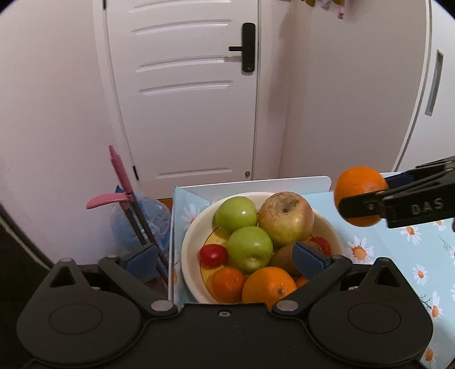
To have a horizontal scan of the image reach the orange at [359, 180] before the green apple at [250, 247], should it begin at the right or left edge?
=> Right.
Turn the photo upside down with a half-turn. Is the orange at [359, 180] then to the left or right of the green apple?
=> Left.
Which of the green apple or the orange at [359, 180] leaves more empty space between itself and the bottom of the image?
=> The orange.
